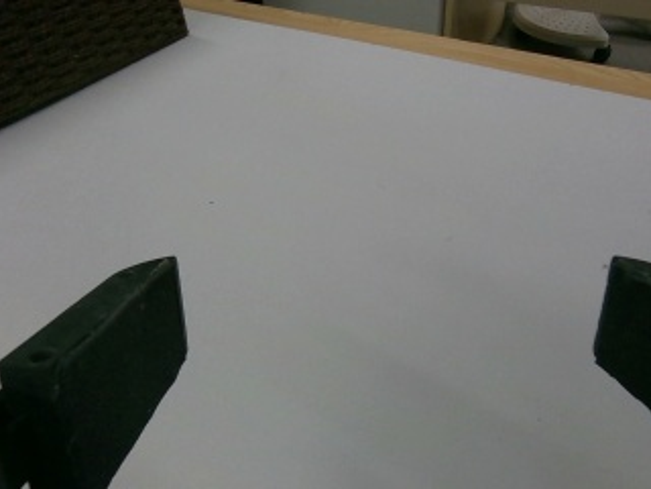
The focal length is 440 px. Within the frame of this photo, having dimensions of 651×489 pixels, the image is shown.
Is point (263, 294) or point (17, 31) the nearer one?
point (263, 294)

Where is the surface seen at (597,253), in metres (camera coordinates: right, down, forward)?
(0.154, 0.005, 0.241)

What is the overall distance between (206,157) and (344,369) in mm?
212

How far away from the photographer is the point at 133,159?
356 millimetres

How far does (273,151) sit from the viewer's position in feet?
1.128

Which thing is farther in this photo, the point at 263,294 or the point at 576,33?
the point at 576,33

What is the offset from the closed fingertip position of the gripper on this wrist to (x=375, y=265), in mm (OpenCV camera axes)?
(14, 6, 141)

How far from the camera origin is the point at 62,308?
254mm

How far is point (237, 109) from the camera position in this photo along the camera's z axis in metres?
0.396

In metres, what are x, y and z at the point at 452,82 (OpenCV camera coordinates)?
(0.115, -0.146, 0.392)

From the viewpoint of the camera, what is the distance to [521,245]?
251 mm

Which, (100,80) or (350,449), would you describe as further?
(100,80)

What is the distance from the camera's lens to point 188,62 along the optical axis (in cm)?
47.6

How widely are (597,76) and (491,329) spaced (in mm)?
320

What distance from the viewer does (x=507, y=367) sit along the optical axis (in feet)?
0.659

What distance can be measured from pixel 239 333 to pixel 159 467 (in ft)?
0.226

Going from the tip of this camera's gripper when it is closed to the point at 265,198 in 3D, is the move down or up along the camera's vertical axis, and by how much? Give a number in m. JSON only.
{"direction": "up", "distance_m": 0.038}

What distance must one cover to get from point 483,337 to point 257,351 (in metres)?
0.112

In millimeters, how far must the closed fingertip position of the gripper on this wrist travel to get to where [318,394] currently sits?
112

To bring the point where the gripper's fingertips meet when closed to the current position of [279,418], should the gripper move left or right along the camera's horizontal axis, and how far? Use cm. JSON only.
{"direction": "left", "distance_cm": 3.5}

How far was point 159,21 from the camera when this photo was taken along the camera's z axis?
1.608 feet

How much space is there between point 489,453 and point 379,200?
0.165 metres

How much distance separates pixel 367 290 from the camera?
24.2 centimetres

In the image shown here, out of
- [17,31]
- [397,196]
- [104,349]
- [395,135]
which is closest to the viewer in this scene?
[104,349]

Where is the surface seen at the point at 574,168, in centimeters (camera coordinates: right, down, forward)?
(17.2, -5.3, 29.4)

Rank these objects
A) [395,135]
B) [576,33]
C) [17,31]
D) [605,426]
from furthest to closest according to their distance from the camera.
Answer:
[576,33] → [17,31] → [395,135] → [605,426]

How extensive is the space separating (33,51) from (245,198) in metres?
0.269
